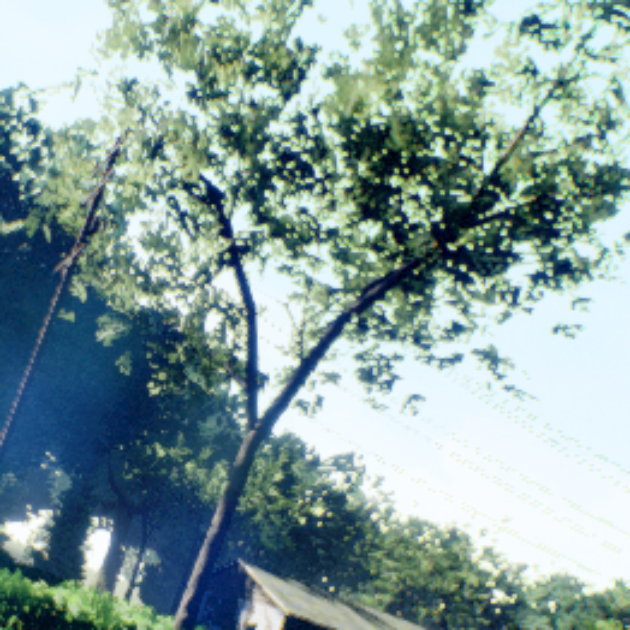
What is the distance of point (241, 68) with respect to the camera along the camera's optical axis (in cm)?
1913

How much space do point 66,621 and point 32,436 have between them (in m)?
43.5

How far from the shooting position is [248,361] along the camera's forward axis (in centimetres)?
2367

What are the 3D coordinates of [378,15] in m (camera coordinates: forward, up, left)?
(21.86, 7.41, -1.30)

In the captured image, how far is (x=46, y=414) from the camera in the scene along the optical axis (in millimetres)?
59851

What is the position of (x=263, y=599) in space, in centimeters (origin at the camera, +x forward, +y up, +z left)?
(4013, -1535, 276)

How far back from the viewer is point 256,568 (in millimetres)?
42276

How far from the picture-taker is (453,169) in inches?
921

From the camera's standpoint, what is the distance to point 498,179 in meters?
24.4

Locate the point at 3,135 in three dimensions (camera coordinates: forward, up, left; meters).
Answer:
(58.72, 13.91, 24.27)

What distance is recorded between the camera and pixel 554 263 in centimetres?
2765

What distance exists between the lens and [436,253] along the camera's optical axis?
2402 cm

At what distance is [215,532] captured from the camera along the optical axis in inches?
863
